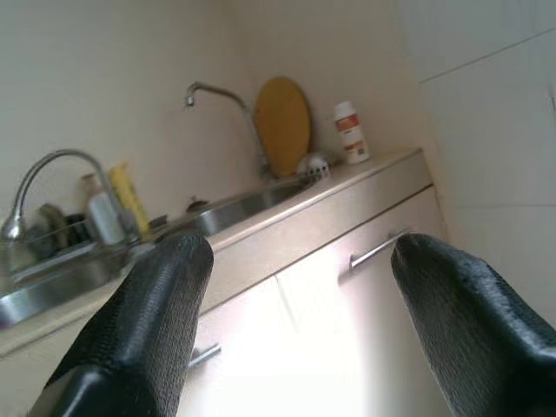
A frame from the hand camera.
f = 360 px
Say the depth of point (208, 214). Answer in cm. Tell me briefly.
In this image, the depth of point (208, 214) is roughly 91.5 cm.
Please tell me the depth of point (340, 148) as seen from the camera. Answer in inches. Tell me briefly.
Point (340, 148) sits 35.2 in from the camera.
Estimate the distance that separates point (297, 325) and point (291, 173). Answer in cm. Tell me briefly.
The distance from point (297, 325) to point (291, 173) is 53.2 cm.
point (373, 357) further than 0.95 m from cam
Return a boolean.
false
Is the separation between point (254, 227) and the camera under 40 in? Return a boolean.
true
